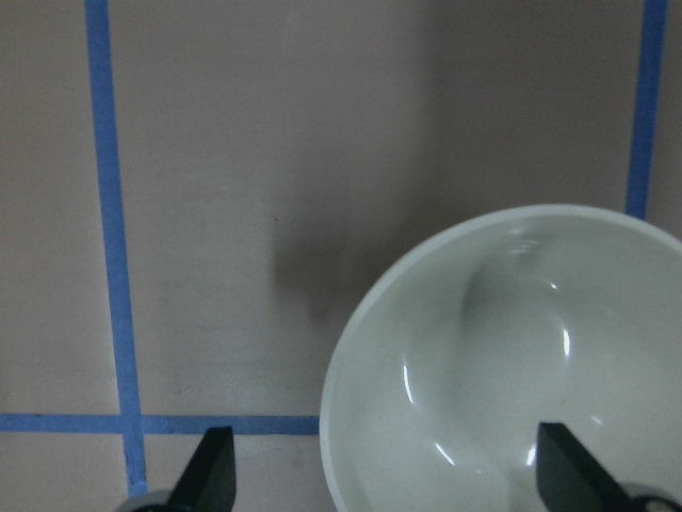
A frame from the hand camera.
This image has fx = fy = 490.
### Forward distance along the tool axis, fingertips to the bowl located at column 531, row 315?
7.0cm

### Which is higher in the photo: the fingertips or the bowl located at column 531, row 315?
the bowl located at column 531, row 315

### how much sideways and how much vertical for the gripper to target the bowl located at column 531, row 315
right 7.3cm, then up 2.4cm

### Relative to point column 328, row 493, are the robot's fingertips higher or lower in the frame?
higher

